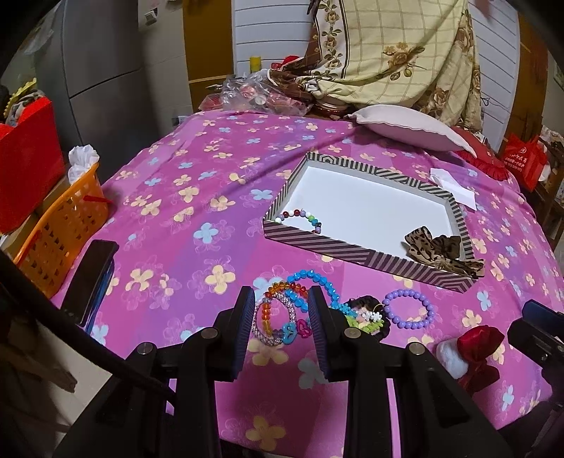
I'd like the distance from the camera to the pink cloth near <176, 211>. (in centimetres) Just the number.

35

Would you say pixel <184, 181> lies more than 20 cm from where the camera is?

Yep.

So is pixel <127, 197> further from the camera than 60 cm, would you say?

Nope.

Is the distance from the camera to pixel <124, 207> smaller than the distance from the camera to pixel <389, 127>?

Yep.

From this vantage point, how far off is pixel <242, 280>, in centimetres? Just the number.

27

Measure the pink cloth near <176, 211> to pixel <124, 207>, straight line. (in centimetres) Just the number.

15

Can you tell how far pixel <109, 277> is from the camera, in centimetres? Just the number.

26

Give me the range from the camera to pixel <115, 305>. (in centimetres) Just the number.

23

